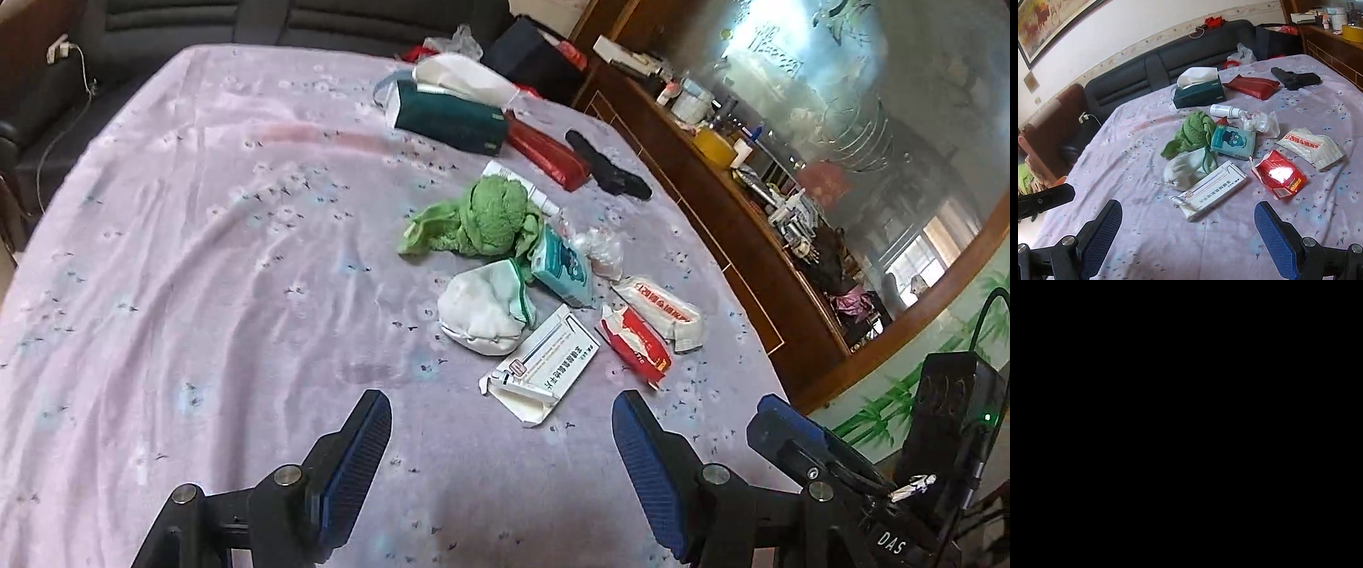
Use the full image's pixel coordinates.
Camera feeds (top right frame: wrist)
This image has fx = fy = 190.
Question: How far back from the lens is the torn red packet at (1280, 175) (centimetres)?
Answer: about 25.0cm

Question: Estimate depth: the white wad at (1185, 169). (in centimetres)
Answer: about 31.2cm

Question: Depth reading at the green cloth at (1191, 131) (centimetres)?
Answer: about 36.0cm

Question: What's the depth of the dark green tissue box at (1199, 91) in this frame (centimetres)?
Answer: about 50.3cm

Question: What depth would a depth sensor at the camera report for the flat white carton at (1211, 190) (centimetres)?
Answer: about 27.7cm

